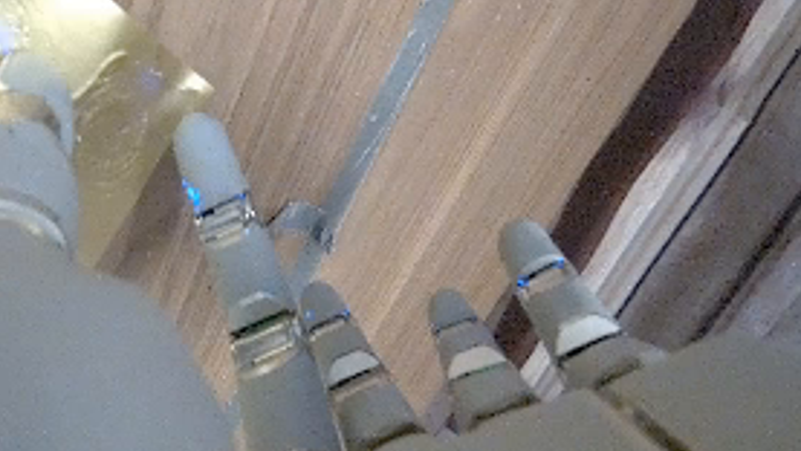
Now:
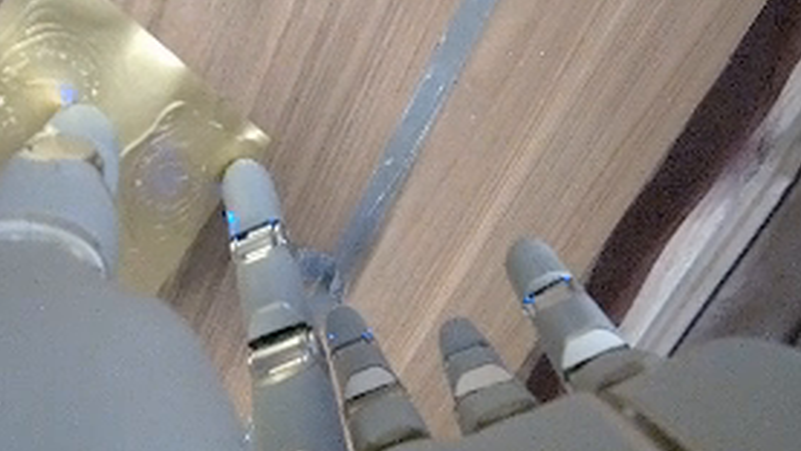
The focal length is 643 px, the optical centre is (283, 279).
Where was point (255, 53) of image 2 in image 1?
[252, 18]
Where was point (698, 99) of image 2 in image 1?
[664, 44]
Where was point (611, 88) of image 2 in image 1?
[583, 36]
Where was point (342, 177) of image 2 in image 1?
[331, 133]
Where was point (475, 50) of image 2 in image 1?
[456, 6]
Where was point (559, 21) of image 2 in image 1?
out of view
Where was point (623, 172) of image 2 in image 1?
[592, 116]
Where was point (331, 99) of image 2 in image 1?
[321, 59]
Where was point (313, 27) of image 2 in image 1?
out of view
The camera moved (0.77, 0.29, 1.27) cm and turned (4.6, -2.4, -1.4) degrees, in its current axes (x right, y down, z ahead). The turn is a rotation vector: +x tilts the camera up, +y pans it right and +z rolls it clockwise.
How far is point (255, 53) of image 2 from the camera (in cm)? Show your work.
In image 1: (252, 18)
Lens distortion: small, but non-square pixels can throw off triangulation
Depth by eye ≈ 16.6 cm
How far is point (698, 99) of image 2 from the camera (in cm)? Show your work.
In image 1: (664, 44)
Lens distortion: small, but non-square pixels can throw off triangulation
Depth by eye ≈ 38.9 cm
